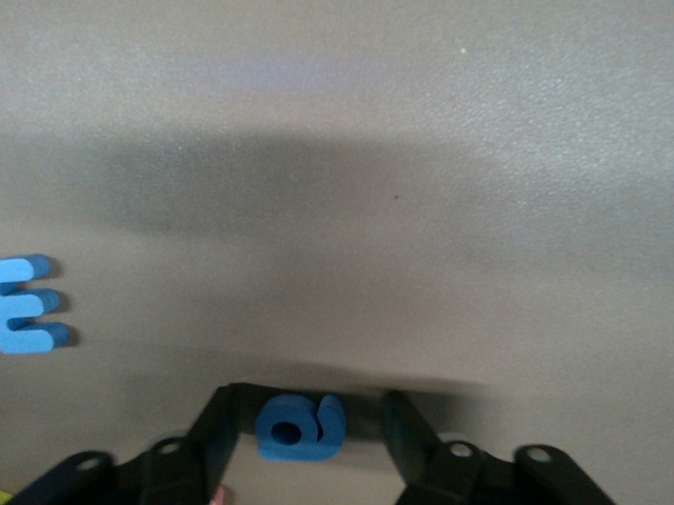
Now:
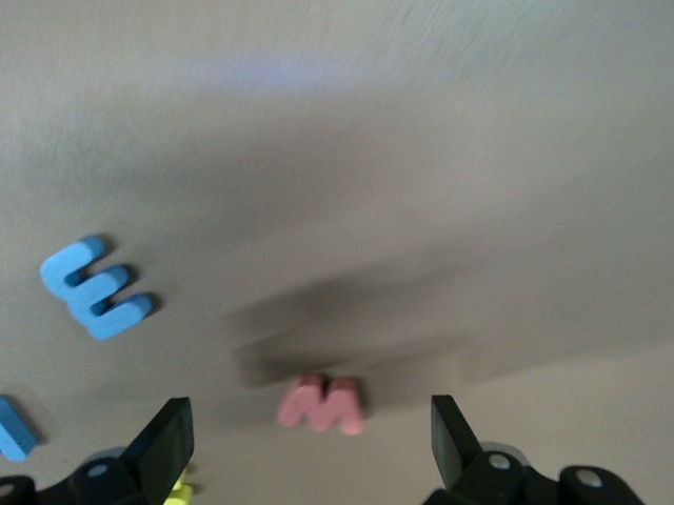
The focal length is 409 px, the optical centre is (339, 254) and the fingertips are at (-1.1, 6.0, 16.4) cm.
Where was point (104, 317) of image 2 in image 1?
[18, 333]
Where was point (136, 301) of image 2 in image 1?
[55, 329]
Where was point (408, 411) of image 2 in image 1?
out of view
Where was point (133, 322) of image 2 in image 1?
[43, 348]
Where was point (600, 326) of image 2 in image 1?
out of view
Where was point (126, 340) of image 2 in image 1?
[29, 363]
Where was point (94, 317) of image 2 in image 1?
[7, 329]
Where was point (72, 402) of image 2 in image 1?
out of view
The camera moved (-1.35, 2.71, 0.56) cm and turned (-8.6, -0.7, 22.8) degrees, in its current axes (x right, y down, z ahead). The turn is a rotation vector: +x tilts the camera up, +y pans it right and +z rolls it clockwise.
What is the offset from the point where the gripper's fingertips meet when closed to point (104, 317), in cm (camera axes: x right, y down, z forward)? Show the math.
Match in image 1: (18, 333)
Lens distortion: small
Without the rotation = (18, 333) rotated by (8.6, 0.7, -22.8) degrees = (79, 383)
Parallax in y = 383 - 317 = 66 px
Pixels from centre = 383 - 254 = 129 px
Depth = (focal length * move down - pixels from centre * move ahead) / parallax = (409 * 2.71 - 129 * 0.56) / 66 = (1108.39 - 72.24) / 66 = 1036.15 / 66 = 15.7 cm
Right of the camera = (x - centre x) * depth / focal length = (104 - 339) * 15.7 / 409 = -9.0 cm
Down from the camera = (y - centre y) * depth / focal length = (317 - 254) * 15.7 / 409 = 2.4 cm
Offset = (right, down, depth) - fingertips = (-9.0, 2.4, 15.7) - (-1.1, 6.0, 16.4) = (-7.9, -3.6, -0.7) cm
Between the fingers? no
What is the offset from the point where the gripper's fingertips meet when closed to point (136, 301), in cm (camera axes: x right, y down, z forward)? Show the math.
Match in image 1: (55, 329)
Lens distortion: small
Without the rotation = (55, 329) rotated by (8.6, 0.7, -22.8) degrees = (109, 366)
Parallax in y = 366 - 301 = 65 px
Pixels from centre = 366 - 254 = 112 px
Depth = (focal length * move down - pixels from centre * move ahead) / parallax = (409 * 2.71 - 112 * 0.56) / 65 = (1108.39 - 62.72) / 65 = 1045.67 / 65 = 16.1 cm
Right of the camera = (x - centre x) * depth / focal length = (136 - 339) * 16.1 / 409 = -8.0 cm
Down from the camera = (y - centre y) * depth / focal length = (301 - 254) * 16.1 / 409 = 1.9 cm
Offset = (right, down, depth) - fingertips = (-8.0, 1.9, 16.1) - (-1.1, 6.0, 16.4) = (-6.9, -4.1, -0.3) cm
Between the fingers? no
